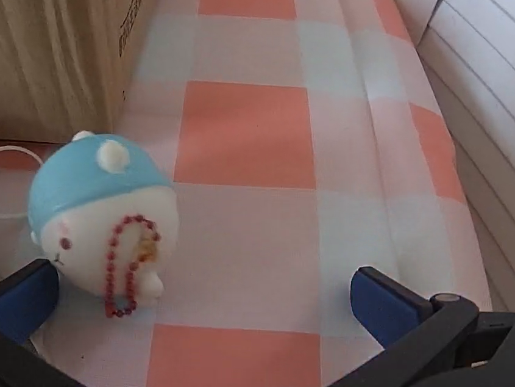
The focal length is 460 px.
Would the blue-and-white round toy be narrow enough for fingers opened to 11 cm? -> yes
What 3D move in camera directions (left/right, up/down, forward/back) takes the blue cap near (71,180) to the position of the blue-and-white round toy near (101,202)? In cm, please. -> right by 0.9 cm, down by 0.6 cm and back by 0.2 cm
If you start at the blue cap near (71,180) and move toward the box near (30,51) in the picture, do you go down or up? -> up
